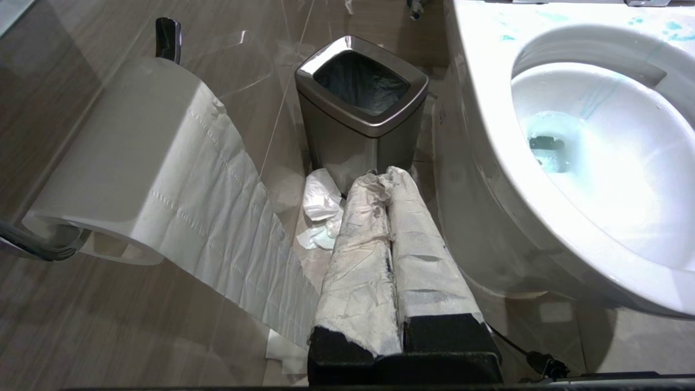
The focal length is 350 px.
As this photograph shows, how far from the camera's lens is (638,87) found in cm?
55.1

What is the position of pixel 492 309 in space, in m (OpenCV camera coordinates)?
(0.290, 0.226, 0.721)

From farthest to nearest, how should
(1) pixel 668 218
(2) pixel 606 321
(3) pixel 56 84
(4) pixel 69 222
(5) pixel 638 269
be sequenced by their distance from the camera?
(2) pixel 606 321, (1) pixel 668 218, (5) pixel 638 269, (3) pixel 56 84, (4) pixel 69 222

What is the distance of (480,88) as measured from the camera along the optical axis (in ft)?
1.524

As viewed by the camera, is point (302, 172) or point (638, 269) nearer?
point (638, 269)

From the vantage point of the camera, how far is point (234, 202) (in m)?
0.246

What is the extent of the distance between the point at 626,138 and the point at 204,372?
0.706 metres

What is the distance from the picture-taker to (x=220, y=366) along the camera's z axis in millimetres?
471

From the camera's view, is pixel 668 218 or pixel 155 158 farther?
pixel 668 218

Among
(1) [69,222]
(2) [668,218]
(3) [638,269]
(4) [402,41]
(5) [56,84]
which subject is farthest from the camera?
(4) [402,41]

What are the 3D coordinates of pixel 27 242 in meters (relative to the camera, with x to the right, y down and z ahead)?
(-0.129, 0.017, 0.139)

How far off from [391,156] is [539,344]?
18.43 inches

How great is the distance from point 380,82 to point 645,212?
49.0 cm

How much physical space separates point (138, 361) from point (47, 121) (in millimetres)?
209

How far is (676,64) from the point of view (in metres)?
0.508

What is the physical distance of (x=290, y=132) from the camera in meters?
0.729

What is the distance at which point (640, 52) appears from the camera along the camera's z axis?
0.530m

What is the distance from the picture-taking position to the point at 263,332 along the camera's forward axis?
25.63 inches

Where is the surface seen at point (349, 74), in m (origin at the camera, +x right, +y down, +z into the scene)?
(-0.001, -0.258, 0.731)

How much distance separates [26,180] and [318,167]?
2.139 feet

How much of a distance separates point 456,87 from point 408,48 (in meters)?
0.577

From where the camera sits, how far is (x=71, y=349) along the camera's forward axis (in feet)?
0.762

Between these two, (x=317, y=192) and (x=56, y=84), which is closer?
(x=56, y=84)
